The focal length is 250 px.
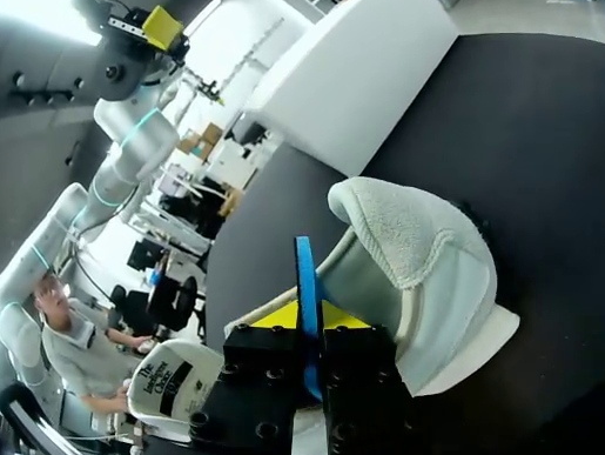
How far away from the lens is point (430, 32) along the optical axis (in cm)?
22.7

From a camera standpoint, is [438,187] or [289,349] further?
[438,187]

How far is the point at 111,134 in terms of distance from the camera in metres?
0.323

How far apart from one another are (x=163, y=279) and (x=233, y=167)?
229.9 centimetres

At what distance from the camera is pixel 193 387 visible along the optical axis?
0.101m

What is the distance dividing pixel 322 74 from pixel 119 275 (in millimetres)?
5857

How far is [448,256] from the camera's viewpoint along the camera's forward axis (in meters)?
0.087

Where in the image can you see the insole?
(306,272)

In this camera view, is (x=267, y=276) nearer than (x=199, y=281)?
Yes

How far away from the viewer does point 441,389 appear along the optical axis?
11.5 cm

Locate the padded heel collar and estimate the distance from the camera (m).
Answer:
(410, 242), 0.090 m

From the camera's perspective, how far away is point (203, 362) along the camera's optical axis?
10.4cm

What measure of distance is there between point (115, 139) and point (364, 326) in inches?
18.54

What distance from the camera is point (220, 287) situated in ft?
1.622

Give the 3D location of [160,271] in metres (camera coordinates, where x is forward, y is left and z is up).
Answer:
(1.721, 1.123, -0.355)

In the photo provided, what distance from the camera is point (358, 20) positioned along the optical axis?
0.200 m

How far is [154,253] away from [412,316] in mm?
2318

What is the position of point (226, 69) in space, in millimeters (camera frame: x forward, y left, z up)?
(3688, 1412, 2808)

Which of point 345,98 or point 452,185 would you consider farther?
point 345,98
